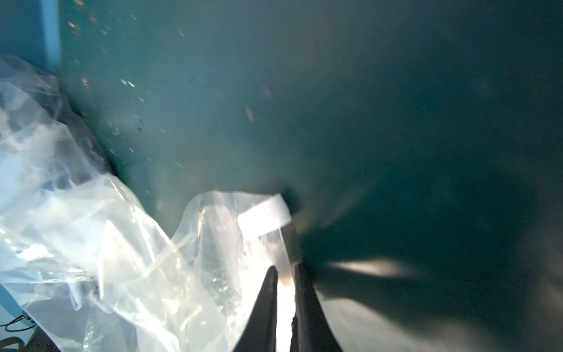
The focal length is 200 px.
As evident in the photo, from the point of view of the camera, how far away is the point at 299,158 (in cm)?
7.6

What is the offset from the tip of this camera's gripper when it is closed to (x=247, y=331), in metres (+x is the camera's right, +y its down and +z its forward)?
(-0.011, -0.002, -0.032)

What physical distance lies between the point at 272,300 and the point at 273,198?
0.037 meters

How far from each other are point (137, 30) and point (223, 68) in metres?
0.075

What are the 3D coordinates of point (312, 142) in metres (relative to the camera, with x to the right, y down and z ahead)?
(0.012, -0.010, 0.072)

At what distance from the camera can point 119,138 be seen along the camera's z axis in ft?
0.597

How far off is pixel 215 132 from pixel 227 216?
0.045m

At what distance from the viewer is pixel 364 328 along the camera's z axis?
0.263ft

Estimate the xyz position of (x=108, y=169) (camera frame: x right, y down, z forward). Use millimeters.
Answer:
(-191, 0, 220)

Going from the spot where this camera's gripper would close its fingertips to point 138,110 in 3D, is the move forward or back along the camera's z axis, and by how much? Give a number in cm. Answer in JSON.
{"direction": "forward", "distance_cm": 4.8}

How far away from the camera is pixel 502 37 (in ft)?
0.135

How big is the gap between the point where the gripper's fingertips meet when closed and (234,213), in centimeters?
4.1

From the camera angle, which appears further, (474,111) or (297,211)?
(297,211)

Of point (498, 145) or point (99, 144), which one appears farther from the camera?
point (99, 144)

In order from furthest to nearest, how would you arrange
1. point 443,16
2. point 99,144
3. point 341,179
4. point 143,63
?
point 99,144
point 143,63
point 341,179
point 443,16

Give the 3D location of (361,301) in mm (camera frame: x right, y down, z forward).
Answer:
(32, 48, 77)

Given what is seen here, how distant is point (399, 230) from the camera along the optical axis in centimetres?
6.2

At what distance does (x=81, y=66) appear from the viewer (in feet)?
0.608

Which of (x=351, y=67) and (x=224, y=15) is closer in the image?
(x=351, y=67)

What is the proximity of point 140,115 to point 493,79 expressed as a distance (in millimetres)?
180

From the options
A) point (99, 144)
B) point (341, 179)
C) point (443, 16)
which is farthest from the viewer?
point (99, 144)

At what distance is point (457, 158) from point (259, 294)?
0.077 metres

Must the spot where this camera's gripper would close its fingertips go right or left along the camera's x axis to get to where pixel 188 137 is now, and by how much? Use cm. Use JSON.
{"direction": "left", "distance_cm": 5.4}

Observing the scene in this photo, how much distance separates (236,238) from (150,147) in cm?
9.8

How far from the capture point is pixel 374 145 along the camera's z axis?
0.060 metres

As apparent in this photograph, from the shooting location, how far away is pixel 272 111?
0.077 m

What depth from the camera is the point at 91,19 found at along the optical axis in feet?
0.482
